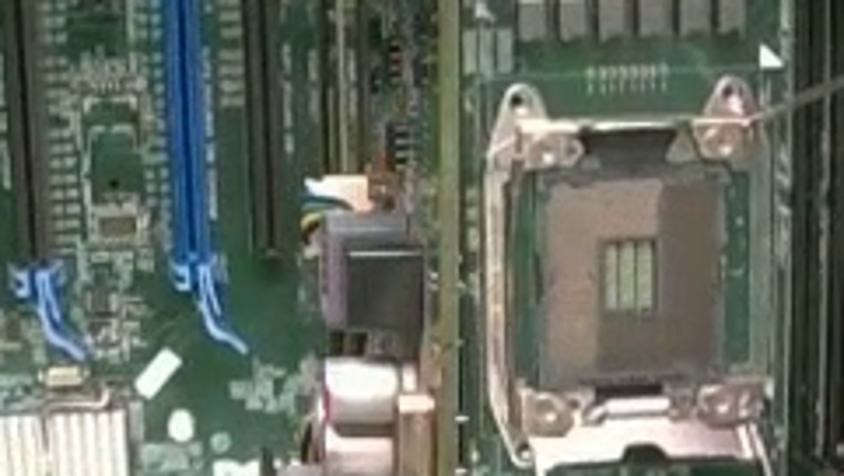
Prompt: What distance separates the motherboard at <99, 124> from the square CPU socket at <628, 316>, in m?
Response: 0.150 m.

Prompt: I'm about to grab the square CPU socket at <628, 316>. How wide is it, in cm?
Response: 4.9 cm.

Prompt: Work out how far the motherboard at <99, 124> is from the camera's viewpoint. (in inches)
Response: 14.2 in.

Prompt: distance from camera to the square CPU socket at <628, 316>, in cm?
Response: 36.9 cm.

